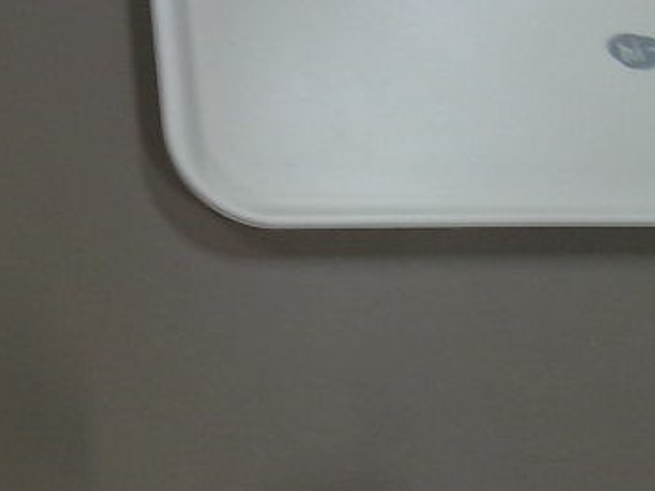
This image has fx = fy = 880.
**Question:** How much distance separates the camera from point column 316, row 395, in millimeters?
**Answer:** 285 millimeters.

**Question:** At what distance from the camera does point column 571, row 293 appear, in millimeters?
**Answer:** 333 millimeters.

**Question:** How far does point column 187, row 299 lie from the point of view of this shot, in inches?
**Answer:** 11.0 inches.

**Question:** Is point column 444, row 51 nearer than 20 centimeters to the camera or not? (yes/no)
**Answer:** No.

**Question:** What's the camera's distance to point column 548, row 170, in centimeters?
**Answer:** 34.5 centimeters.

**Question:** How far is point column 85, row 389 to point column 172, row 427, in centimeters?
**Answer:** 2.9 centimeters.

